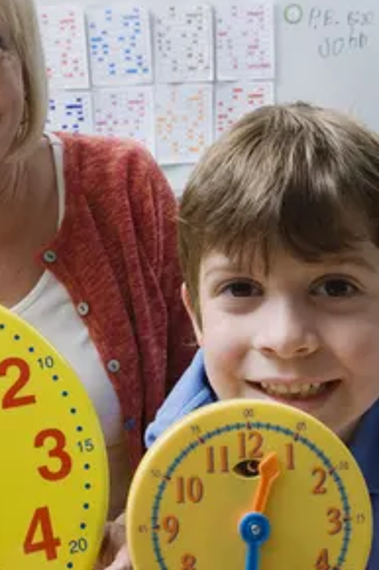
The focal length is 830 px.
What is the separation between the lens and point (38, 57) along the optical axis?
1004 millimetres

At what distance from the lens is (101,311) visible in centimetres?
96

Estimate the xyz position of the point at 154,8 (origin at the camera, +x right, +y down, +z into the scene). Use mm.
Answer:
(-105, -810, 2436)

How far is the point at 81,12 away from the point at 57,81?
0.21 metres

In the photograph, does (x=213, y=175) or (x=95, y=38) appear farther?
(x=95, y=38)

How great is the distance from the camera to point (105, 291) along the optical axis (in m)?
0.96

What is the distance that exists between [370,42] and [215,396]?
86.9 inches

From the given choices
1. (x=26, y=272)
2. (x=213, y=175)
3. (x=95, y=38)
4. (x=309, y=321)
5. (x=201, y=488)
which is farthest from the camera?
(x=95, y=38)

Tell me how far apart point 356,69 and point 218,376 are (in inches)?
88.3

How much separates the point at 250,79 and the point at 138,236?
164cm

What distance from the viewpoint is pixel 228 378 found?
22.8 inches

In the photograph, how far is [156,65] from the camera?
2.47 meters

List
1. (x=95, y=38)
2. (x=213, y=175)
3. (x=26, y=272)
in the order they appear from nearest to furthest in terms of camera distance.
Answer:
(x=213, y=175) < (x=26, y=272) < (x=95, y=38)

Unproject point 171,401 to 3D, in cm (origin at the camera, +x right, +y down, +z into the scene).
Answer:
(-2, 10, 70)

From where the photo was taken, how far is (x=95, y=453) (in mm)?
520

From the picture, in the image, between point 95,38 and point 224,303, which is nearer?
point 224,303

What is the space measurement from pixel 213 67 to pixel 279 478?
219 cm

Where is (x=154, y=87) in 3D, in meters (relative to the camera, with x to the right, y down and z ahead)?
(-0.11, -0.59, 2.49)

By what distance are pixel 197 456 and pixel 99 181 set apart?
2.19 feet

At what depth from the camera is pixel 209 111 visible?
254 cm

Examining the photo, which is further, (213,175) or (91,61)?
(91,61)

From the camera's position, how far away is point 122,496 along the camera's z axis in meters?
0.93

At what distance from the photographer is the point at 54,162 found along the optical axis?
1083mm
